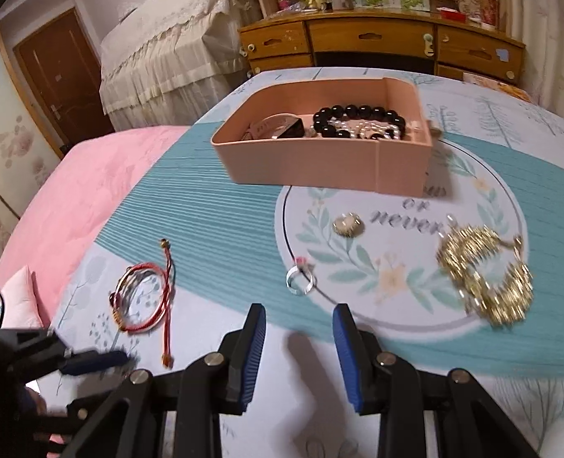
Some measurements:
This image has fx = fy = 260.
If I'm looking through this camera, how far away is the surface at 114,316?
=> It's 16.8 cm away.
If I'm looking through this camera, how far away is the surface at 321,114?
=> It's 23.9 cm away.
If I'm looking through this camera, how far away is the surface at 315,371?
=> It's 12.0 cm away.
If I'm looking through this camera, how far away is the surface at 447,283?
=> It's 12.8 cm away.
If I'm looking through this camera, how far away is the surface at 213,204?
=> It's 22.6 cm away.
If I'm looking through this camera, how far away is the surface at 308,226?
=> It's 18.1 cm away.
